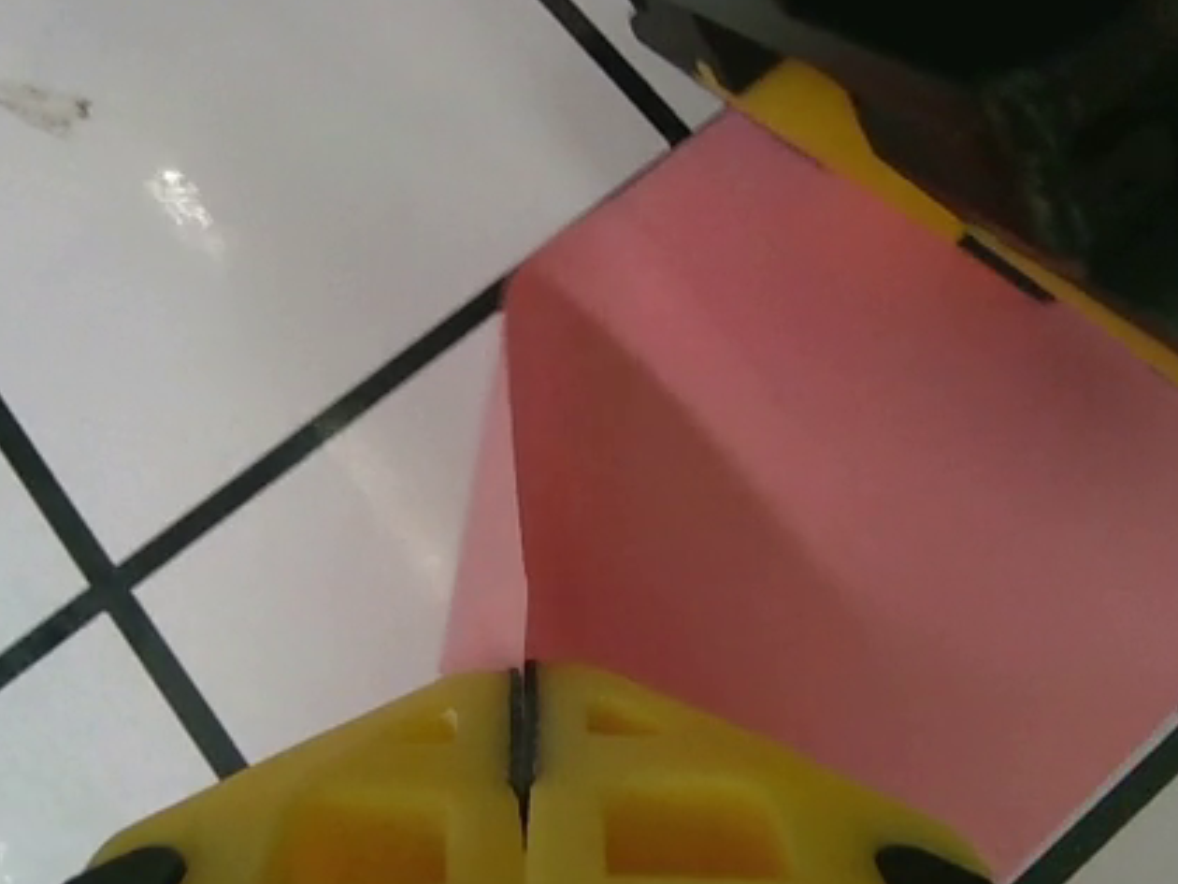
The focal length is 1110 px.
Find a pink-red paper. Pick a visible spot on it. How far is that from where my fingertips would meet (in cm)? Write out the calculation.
Where the fingertips would meet: at (525, 735), depth ≈ 9.3 cm
Pink-red paper: at (848, 495), depth ≈ 14.4 cm
Forward = object depth - fingertip depth = 14.4 - 9.3 = 5.1 cm
Right of the fingertips ≈ 4.3 cm
Down from the fingertips ≈ -1.2 cm
Straight-line distance = √(forward² + right² + down²) = √(5.1² + 4.3² + (-1.2)²) = 6.8 cm
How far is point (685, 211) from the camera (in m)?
0.16
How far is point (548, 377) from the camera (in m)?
0.15
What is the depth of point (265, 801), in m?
0.07
